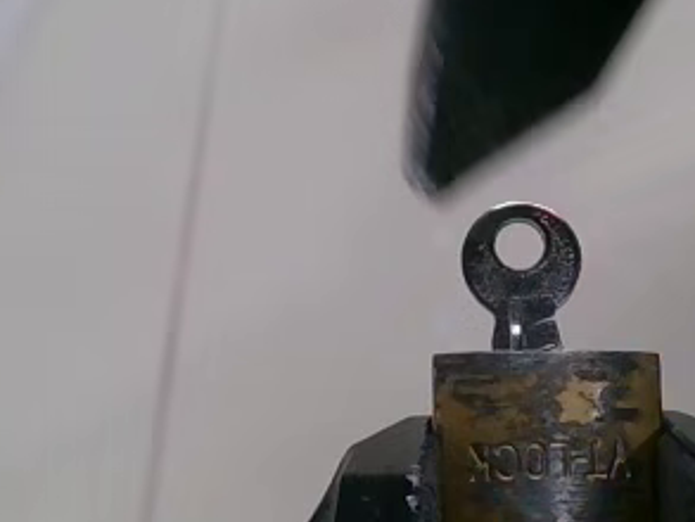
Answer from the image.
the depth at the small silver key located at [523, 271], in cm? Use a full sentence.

From where the picture was taken, the small silver key located at [523, 271] is about 10.7 cm away.

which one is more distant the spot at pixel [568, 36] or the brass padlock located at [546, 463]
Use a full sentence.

Of the spot at pixel [568, 36] and the brass padlock located at [546, 463], the camera is farther from the spot at pixel [568, 36].

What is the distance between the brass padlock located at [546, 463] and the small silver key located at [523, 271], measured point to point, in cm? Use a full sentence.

In the real scene, the brass padlock located at [546, 463] and the small silver key located at [523, 271] are separated by 2.3 cm, point to point.

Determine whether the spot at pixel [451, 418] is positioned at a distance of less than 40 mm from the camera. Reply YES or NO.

NO

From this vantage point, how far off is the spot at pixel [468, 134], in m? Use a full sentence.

The distance from the camera to the spot at pixel [468, 134] is 0.124 m.

